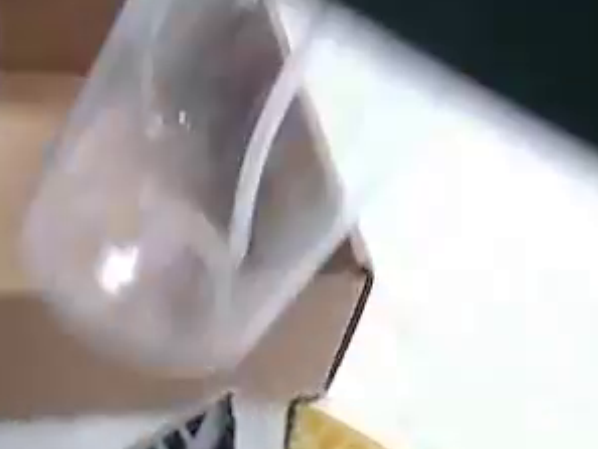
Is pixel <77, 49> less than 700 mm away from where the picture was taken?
yes
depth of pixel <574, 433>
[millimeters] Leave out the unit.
259
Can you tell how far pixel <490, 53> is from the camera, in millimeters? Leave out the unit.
84
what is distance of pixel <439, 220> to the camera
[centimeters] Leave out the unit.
31.9
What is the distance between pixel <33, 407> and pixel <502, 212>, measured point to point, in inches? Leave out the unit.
7.2
